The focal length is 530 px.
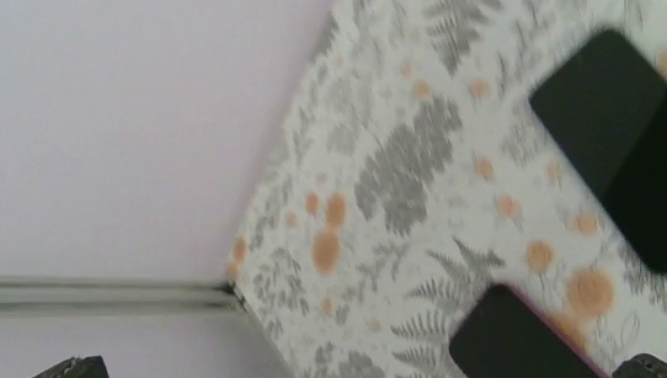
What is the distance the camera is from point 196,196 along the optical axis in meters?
0.603

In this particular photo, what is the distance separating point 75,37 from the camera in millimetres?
458

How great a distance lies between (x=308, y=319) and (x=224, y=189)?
190 millimetres

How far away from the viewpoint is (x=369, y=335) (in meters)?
0.454

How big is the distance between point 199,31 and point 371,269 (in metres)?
0.276

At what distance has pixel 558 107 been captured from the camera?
1.120 ft

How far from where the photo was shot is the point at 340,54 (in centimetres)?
54.0

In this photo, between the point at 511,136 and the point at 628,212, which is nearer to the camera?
the point at 628,212

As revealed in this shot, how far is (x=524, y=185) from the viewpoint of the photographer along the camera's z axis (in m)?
0.362

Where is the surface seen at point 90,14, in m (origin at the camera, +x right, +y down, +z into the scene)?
(-0.205, -0.148, 0.455)

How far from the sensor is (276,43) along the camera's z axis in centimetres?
56.1

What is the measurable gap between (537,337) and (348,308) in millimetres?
187

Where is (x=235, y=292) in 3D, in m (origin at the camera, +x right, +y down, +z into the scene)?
(-0.121, 0.128, 0.662)

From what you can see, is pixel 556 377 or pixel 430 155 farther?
pixel 430 155

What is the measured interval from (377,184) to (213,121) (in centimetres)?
20.1

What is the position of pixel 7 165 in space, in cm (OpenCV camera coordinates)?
(-29.1, -2.1, 48.1)

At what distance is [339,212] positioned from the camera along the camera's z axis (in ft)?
1.665

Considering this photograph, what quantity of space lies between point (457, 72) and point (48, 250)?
43.3 centimetres

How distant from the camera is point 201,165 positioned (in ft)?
1.922

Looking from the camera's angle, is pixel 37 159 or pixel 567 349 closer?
pixel 567 349

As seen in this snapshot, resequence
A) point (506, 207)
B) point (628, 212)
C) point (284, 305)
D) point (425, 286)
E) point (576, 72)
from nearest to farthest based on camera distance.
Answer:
point (628, 212) < point (576, 72) < point (506, 207) < point (425, 286) < point (284, 305)

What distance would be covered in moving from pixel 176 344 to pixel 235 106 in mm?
263

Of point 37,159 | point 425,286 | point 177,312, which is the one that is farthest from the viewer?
point 177,312
